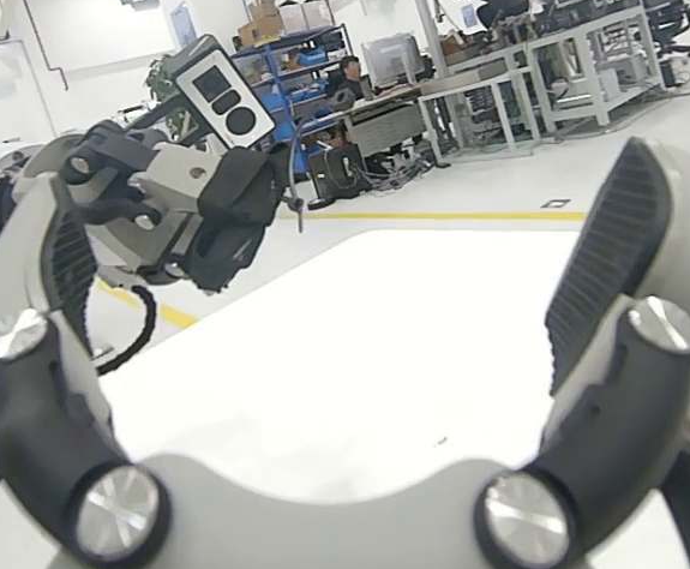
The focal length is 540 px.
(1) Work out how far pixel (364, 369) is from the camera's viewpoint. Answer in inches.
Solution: 21.9 in.
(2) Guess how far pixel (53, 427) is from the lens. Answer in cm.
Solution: 7.3 cm.
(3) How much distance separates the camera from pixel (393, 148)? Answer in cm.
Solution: 453.7 cm.
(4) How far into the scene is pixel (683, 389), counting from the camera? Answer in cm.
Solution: 7.3 cm.
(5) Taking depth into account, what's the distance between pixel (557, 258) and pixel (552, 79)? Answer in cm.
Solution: 405.5 cm.
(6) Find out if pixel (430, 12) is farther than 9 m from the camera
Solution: No.
